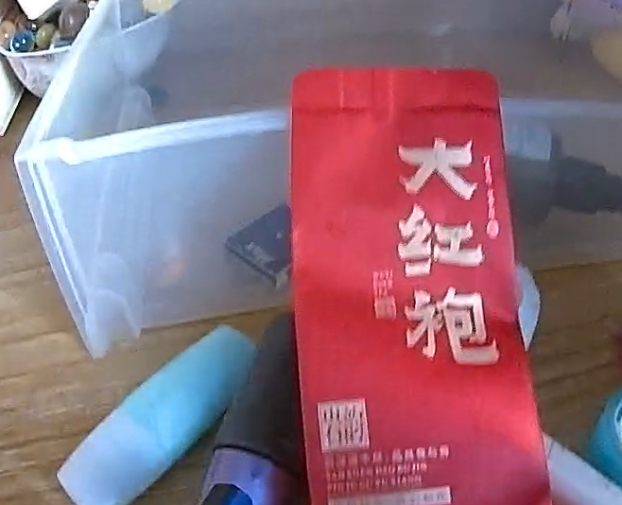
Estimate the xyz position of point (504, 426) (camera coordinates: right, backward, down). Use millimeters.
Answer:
(43, -121, 39)

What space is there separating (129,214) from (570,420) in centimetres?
14.6

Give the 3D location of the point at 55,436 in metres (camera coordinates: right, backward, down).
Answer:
(-0.083, -0.164, 0.053)

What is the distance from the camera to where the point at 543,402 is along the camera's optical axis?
16.8cm

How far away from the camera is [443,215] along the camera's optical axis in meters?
0.139

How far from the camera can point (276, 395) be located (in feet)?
0.476

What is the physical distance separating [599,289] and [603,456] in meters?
0.088

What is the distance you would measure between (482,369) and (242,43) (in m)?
0.222

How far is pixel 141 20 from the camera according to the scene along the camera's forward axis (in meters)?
0.269

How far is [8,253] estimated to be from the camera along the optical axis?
232mm

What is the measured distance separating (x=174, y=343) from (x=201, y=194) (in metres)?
0.057

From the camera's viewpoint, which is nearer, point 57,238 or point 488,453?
point 488,453

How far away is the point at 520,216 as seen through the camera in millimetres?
191

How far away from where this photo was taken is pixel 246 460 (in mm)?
133

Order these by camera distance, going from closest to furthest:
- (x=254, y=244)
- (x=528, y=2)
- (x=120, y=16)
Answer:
(x=254, y=244), (x=120, y=16), (x=528, y=2)

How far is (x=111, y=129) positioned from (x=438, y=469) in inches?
8.01

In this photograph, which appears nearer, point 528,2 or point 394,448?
point 394,448

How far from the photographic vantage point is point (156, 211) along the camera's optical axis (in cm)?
16.0

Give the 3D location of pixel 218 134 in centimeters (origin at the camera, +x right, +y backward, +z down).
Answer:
(-2.4, -14.7, -3.0)

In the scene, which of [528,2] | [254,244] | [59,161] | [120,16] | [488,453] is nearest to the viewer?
[488,453]

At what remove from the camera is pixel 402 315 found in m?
0.133

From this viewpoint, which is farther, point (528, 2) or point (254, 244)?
point (528, 2)

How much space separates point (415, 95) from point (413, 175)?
0.073 ft
